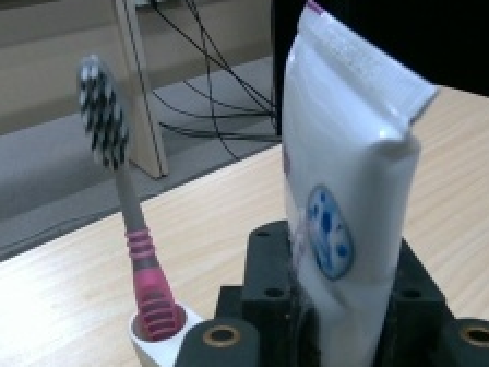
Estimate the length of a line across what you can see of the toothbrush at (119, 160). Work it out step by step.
Real size ≈ 9.1 cm
Opposite edges: (93, 54), (163, 337)
Apparent size = √((163 - 93)² + (337 - 54)²) = 292 px
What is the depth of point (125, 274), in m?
0.341
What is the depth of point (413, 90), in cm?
6.2
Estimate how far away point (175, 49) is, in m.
1.579
